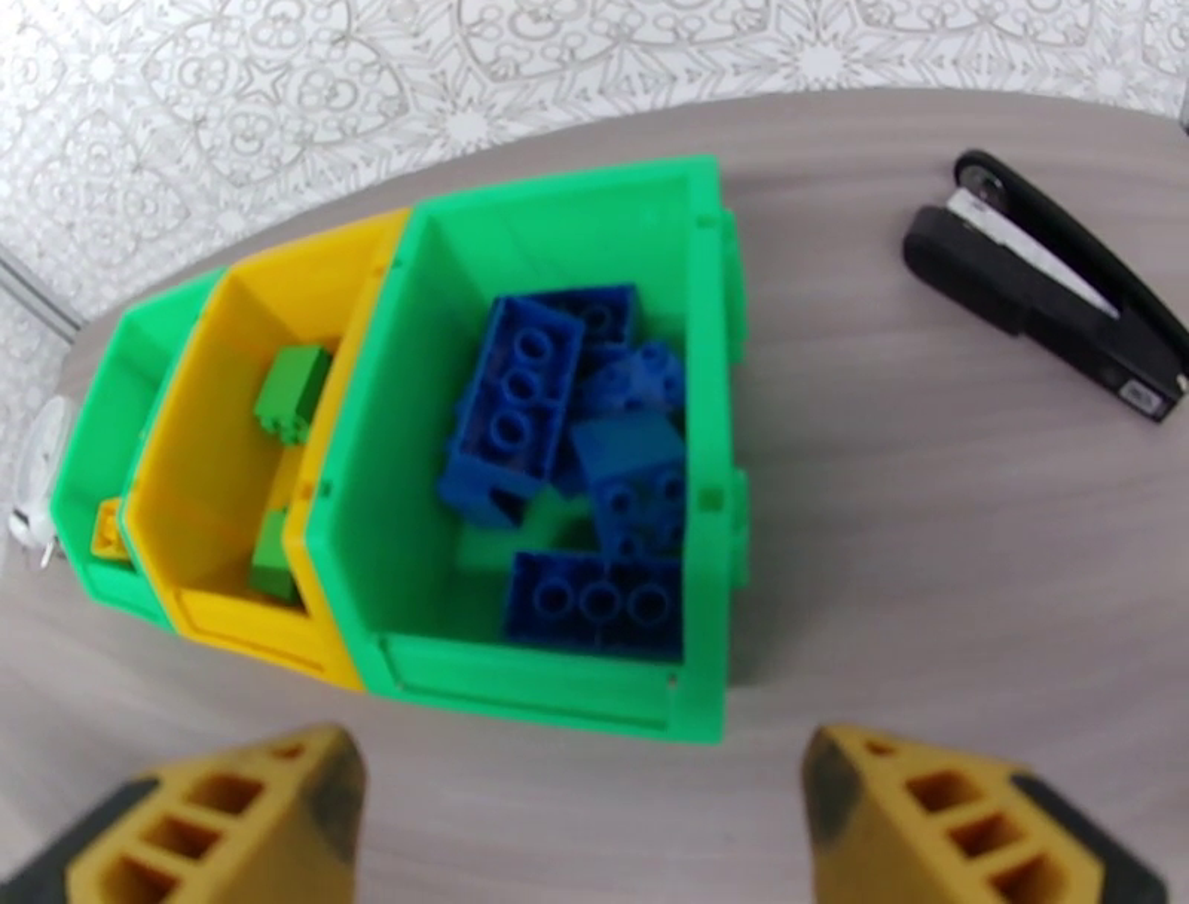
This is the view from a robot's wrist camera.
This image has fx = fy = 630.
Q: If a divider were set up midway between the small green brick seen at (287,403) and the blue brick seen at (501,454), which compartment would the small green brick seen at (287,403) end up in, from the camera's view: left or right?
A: Left.
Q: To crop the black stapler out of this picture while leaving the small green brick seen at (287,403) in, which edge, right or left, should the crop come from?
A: Right.
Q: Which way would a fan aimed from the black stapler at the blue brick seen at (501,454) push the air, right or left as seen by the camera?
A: Left.
